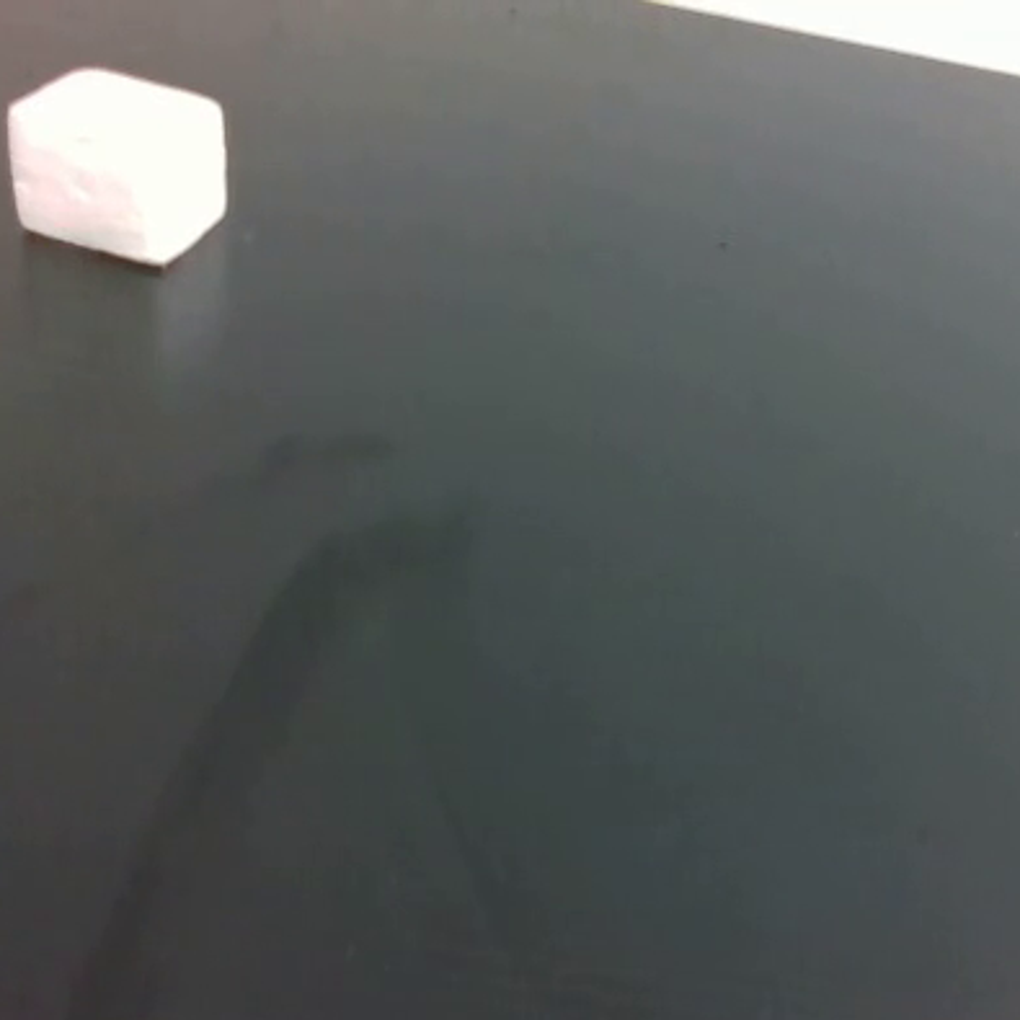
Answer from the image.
- will need to grip the white cube at pixel (120, 156), how wide is it
Options: 0.006 meters | 0.045 meters | 0.024 meters | 0.012 meters
- 0.045 meters
